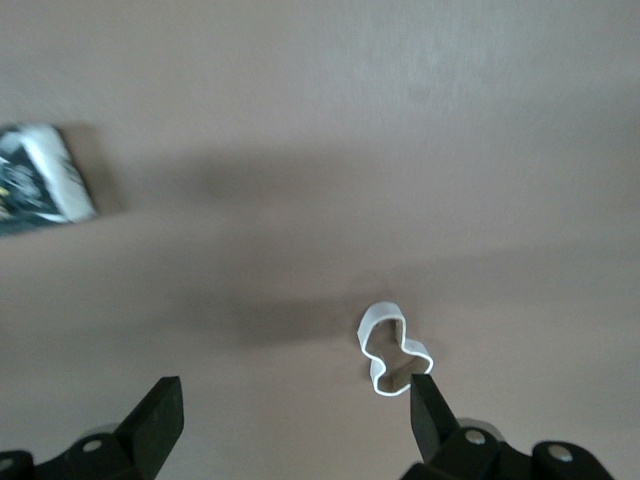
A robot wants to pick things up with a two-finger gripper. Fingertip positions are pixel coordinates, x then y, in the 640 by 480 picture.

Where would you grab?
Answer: [[350, 362], [430, 328]]

